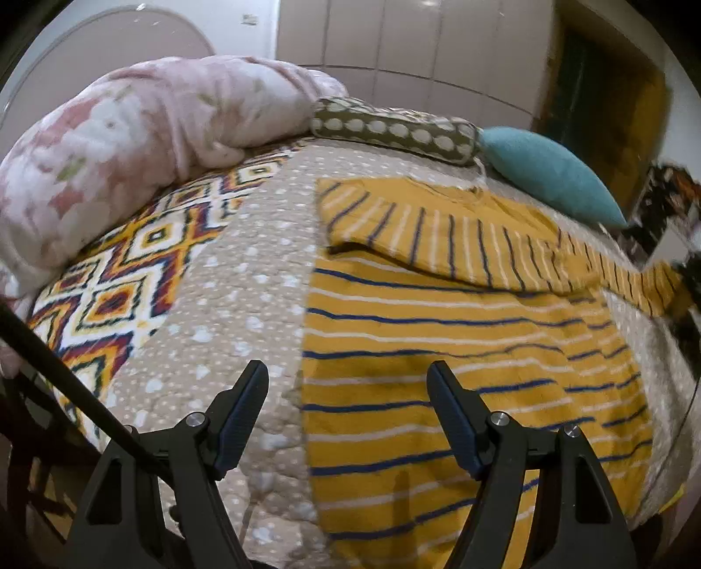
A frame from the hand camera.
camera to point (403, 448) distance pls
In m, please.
Maybe 0.140 m.

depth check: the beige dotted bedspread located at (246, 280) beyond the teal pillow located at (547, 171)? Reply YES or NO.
NO

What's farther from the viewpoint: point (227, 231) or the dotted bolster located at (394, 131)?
The dotted bolster located at (394, 131) is farther.

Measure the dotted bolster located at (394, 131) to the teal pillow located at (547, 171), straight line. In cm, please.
Best guess: 36.6 cm.

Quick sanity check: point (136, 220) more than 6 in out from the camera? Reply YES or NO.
YES

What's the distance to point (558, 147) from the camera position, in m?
It's 0.452 m away.

